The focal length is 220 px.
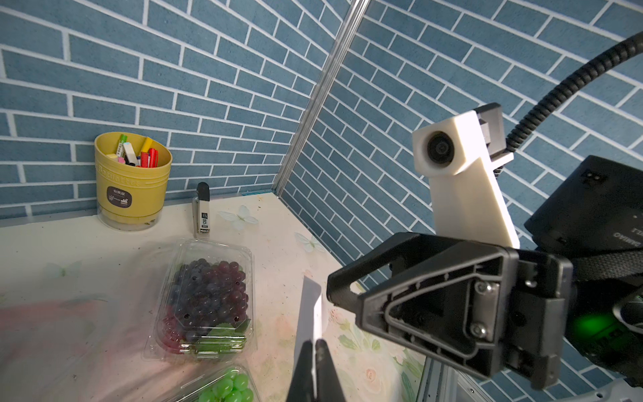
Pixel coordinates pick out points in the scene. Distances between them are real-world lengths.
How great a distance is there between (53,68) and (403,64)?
2.344 feet

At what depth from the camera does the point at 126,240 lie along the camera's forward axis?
45.6cm

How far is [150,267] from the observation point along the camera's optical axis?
0.438m

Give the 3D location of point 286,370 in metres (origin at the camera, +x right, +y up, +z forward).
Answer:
(-0.052, -0.272, 0.422)

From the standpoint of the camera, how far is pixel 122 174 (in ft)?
1.312

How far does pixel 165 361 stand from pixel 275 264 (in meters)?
0.298

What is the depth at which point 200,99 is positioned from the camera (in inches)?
20.12

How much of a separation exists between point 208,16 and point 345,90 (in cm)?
41.9

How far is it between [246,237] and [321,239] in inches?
12.37

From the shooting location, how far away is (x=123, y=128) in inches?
17.34

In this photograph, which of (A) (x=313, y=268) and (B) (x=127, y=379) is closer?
(B) (x=127, y=379)

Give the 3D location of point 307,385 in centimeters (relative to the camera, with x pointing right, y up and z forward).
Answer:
(-0.2, -4.9, 6.9)

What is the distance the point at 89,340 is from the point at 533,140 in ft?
2.909

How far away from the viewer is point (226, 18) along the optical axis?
45.0 centimetres

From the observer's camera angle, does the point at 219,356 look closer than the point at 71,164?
Yes

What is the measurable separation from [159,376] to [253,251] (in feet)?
0.988

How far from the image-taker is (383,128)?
67.0 cm

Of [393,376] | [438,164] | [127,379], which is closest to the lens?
[438,164]

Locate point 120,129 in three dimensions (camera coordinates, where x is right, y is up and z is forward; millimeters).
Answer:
(-376, 156, 437)

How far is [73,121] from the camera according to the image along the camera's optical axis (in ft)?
1.252

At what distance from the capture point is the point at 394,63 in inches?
24.81

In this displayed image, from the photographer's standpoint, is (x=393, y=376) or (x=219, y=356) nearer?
(x=219, y=356)

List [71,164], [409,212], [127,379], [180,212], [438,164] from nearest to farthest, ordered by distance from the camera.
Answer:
1. [438,164]
2. [127,379]
3. [71,164]
4. [180,212]
5. [409,212]
